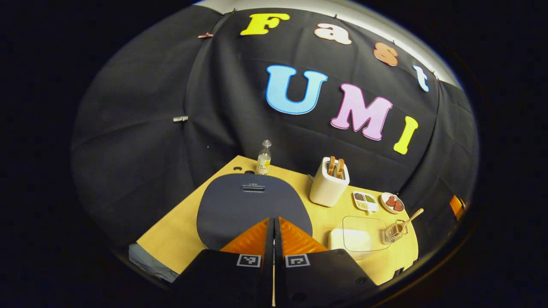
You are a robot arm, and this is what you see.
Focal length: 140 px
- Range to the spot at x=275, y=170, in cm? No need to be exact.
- 79 centimetres
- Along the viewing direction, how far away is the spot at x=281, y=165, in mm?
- 859 millimetres
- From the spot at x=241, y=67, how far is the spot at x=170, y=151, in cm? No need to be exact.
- 75 centimetres
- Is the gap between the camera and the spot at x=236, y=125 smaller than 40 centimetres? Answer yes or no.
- No
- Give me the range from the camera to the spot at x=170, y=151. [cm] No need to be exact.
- 71 centimetres
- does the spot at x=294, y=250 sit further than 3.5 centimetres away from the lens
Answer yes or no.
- Yes
